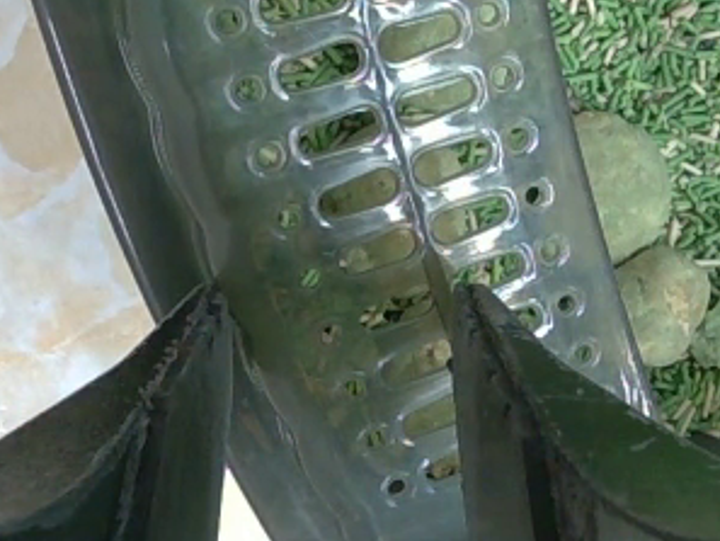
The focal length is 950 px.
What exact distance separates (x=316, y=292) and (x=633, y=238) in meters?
0.094

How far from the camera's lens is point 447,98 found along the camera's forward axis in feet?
0.460

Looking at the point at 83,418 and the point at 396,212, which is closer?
the point at 83,418

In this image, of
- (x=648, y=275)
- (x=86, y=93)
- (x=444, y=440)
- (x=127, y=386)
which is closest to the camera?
(x=127, y=386)

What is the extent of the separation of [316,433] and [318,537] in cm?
2.2

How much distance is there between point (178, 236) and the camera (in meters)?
0.143

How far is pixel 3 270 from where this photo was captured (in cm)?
20.9

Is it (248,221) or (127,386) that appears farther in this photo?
(248,221)

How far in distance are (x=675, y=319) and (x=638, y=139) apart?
4.1 centimetres

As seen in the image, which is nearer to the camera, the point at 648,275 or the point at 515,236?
the point at 515,236

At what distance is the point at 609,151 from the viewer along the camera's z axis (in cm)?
20.3

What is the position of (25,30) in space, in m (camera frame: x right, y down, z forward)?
(-0.070, -0.050, 0.192)

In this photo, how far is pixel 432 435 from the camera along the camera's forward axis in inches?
6.16

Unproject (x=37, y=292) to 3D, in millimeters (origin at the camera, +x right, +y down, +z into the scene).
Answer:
(-72, 5, 212)

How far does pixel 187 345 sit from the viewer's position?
11.7 centimetres

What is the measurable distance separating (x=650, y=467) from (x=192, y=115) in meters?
0.080

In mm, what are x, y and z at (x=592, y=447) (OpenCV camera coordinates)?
(21, 16, 88)

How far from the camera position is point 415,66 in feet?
0.450

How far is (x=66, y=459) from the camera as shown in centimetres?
8.4

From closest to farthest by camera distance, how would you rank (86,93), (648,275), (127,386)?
(127,386) < (86,93) < (648,275)

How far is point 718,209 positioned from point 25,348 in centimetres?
16.2

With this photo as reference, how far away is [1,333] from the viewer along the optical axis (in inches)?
8.41

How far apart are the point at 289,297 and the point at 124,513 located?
6.8cm
